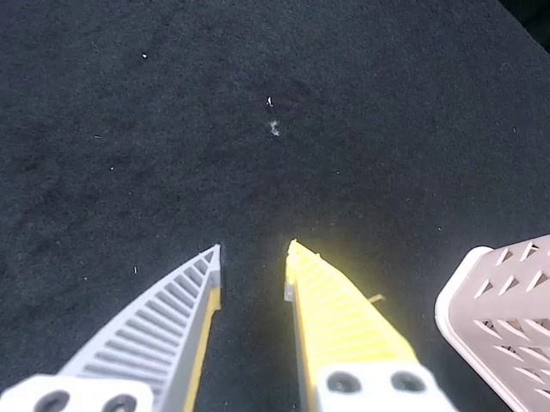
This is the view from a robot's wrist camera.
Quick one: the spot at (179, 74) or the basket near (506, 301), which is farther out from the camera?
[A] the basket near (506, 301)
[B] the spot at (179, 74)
[B]
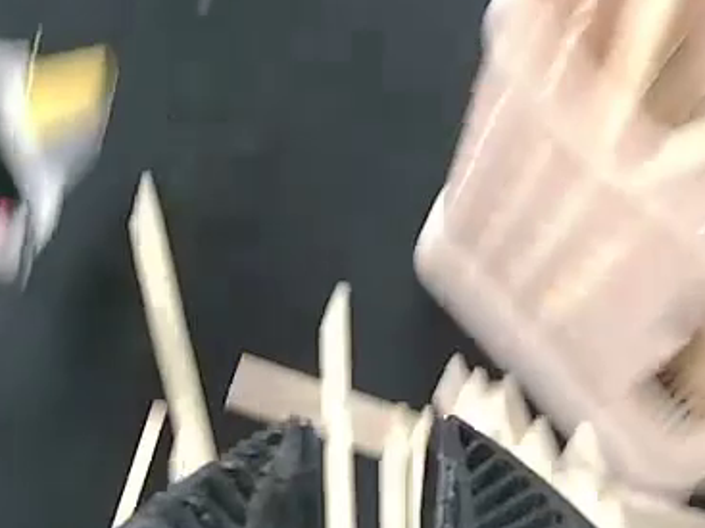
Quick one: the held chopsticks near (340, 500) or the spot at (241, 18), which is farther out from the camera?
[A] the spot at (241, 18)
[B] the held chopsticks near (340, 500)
[A]
